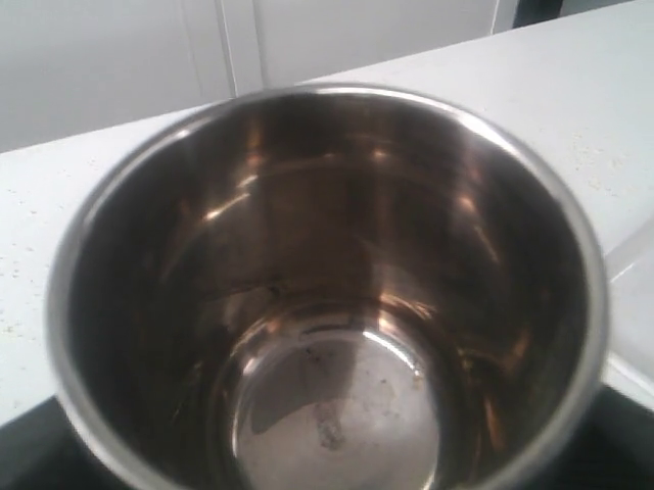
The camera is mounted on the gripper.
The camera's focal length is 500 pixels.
**Question:** Find the distance between the spot at column 31, row 41 and the camera. (in inches)
**Answer:** 27.2 inches

**Question:** camera to the spot at column 408, row 381 distance pls
(in inches)
**Answer:** 5.2 inches

**Question:** At what distance from the camera does the spot at column 232, row 84 appear in inches?
**Answer:** 35.3 inches

**Question:** What's the distance between the spot at column 122, row 150 and the spot at column 27, row 173 in inches?
**Answer:** 3.1 inches

**Question:** How far is the spot at column 522, row 52 from me, looking through this camera in inches?
**Answer:** 22.8 inches

**Question:** The spot at column 122, row 150 vs the spot at column 221, row 68: is the first one nearer the camera?
**Answer:** yes

**Question:** distance camera the spot at column 27, row 173
(in inches)
**Answer:** 17.0 inches

